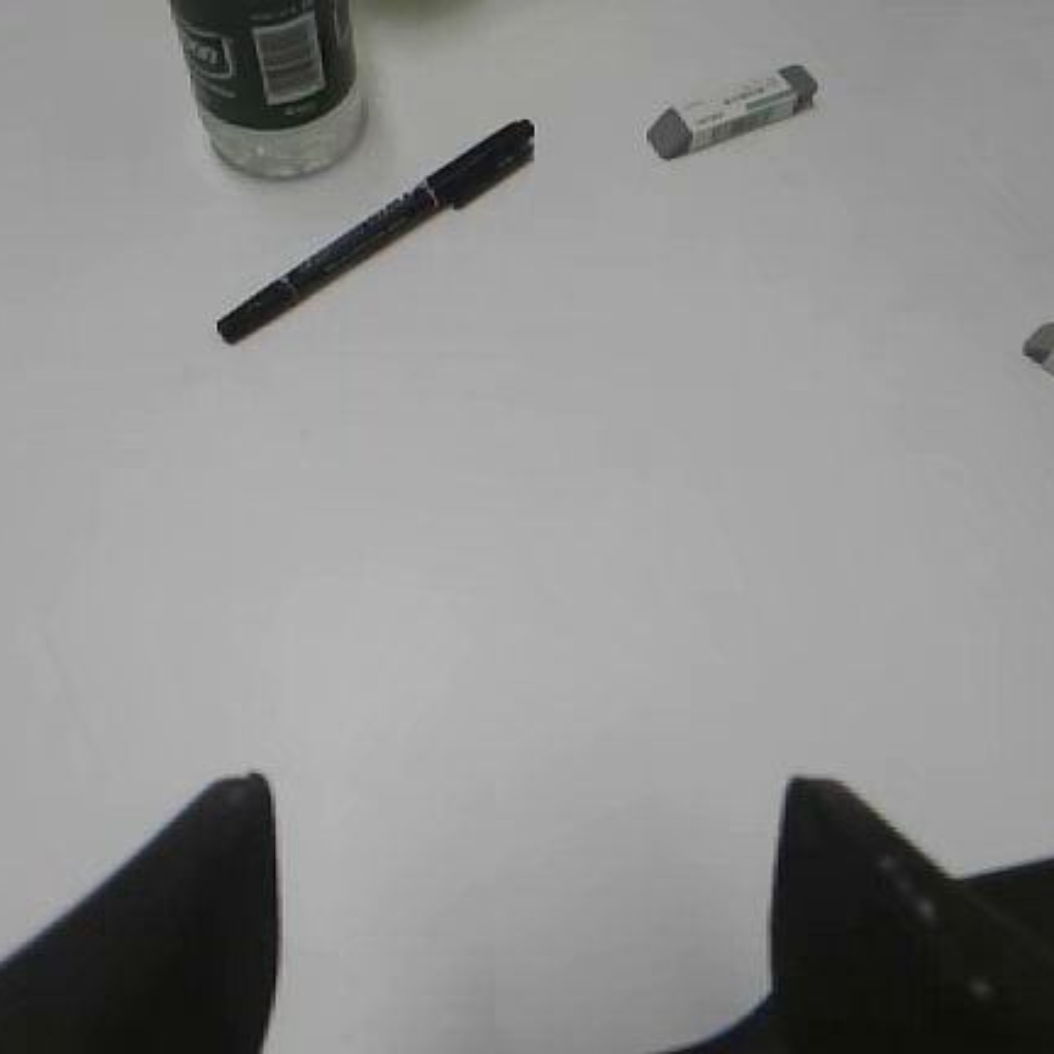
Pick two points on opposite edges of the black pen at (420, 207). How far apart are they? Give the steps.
Actual size ≈ 13.8 cm
Opposite edges: (221, 336), (533, 135)
Size in the image = sqrt((533 - 221)^2 + (336 - 135)^2) = 371 px
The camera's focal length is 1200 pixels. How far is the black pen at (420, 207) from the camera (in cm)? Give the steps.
Depth = focal length * actual size / size in the image = 1200 * 13.8 / 371 = 44.6 cm
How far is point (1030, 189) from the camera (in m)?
0.444
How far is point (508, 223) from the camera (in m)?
0.437
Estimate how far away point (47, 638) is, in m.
0.361
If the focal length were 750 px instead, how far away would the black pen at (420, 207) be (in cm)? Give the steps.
Depth = focal length * actual size / size in the image = 750 * 13.8 / 371 = 27.9 cm
